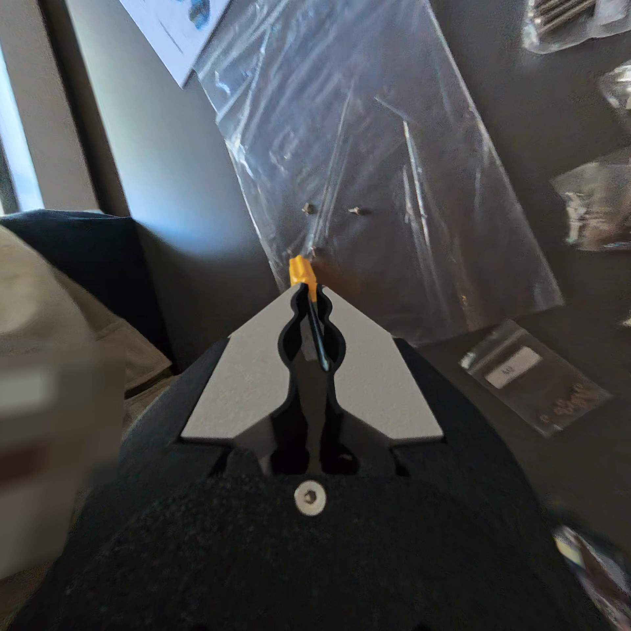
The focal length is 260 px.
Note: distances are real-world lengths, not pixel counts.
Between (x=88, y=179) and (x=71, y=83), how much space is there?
0.68 m

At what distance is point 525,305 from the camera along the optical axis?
0.507ft

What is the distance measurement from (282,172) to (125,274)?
0.686 feet

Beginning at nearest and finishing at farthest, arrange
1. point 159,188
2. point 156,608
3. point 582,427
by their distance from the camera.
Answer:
point 156,608 < point 582,427 < point 159,188

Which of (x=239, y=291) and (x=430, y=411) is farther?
(x=239, y=291)

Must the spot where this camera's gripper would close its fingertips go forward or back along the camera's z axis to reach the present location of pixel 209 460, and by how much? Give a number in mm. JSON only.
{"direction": "back", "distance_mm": 93}

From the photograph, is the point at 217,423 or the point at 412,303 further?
the point at 412,303

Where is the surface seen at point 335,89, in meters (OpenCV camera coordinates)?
(0.015, -0.167, 0.196)

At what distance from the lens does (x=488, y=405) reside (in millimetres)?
166

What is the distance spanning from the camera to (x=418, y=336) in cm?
18.3

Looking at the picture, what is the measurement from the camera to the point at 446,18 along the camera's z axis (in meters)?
0.16

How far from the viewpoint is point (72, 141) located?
157.1cm

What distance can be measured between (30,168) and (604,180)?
2154mm

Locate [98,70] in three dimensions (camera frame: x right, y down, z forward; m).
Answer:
(-0.267, -0.302, 0.326)

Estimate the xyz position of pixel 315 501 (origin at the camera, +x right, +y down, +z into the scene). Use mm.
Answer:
(0, 37, 52)

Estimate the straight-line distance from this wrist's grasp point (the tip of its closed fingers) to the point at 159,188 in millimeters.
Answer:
255

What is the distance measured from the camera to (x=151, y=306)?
0.992ft

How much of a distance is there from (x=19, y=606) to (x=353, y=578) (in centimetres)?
26.0

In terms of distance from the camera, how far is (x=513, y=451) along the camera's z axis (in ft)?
0.53

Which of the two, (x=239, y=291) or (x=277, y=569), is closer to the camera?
(x=277, y=569)

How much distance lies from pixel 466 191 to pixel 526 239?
4.5cm

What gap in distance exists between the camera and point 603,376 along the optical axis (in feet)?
0.46

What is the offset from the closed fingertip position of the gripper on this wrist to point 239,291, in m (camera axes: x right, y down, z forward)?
(-0.072, -0.008, 0.100)

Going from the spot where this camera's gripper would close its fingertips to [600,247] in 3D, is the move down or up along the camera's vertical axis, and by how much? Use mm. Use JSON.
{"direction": "up", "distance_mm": 20}

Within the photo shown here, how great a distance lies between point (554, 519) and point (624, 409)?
0.245 ft

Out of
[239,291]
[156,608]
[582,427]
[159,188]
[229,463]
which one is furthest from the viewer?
[159,188]

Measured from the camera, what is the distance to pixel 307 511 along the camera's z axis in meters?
0.05
